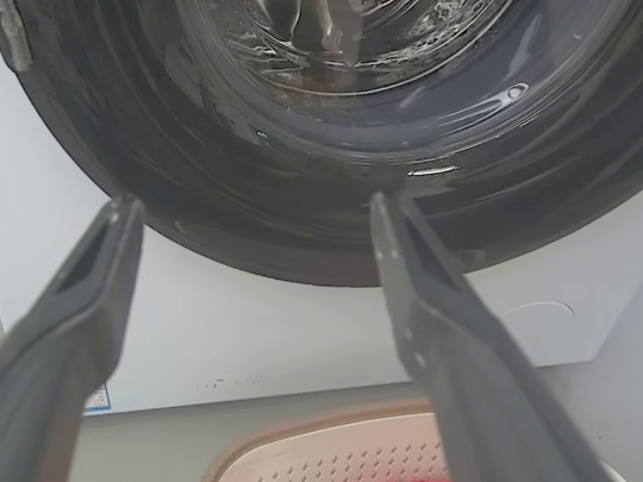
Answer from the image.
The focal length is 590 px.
[request] how far behind the point at (163,135), depth-wise, is the point at (158,339) in cm?
[reply] Depth-wise, the point at (158,339) exceeds the point at (163,135) by 16.6 cm.
[request] how far behind the point at (102,150), depth-wise, is the point at (615,200) in cm?
[reply] Depth-wise, the point at (615,200) exceeds the point at (102,150) by 9.5 cm.
[request] how far behind the point at (186,133), depth-wise, is the point at (615,374) in cm?
[reply] Depth-wise, the point at (615,374) exceeds the point at (186,133) by 34.4 cm.
[request] What's the distance to the point at (238,206) from the camera position in cm?
[reply] The point at (238,206) appears at a camera distance of 42.8 cm.
[request] How far are the point at (102,150) and the point at (615,200) from each other in cm?
[reply] Measured in 3D, the distance from the point at (102,150) to the point at (615,200) is 37.9 cm.
